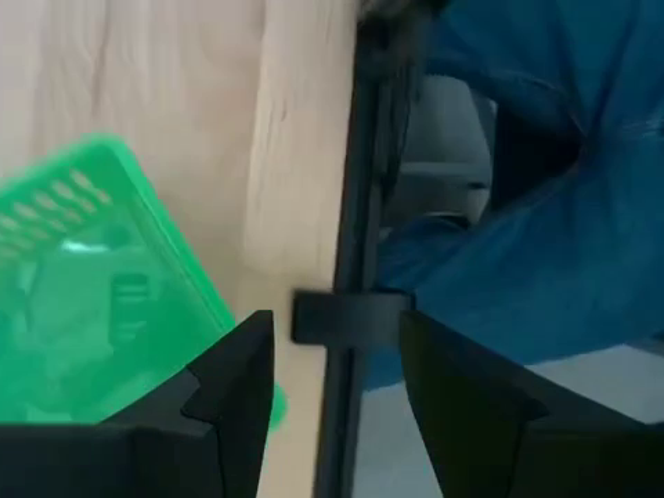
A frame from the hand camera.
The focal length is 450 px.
Q: How big is the sideways gap from the hand to the green basket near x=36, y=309, and which way? Give it in mm.
A: 119 millimetres to the left or so.
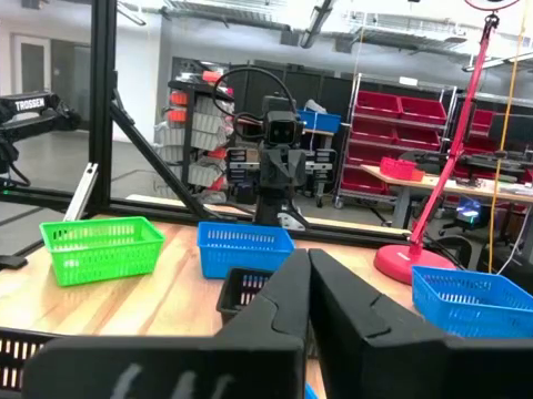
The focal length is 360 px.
Q: How big is the sideways gap from the hand to the green basket near x=103, y=248, and which way? Give it in mm.
A: 234 millimetres to the left or so.
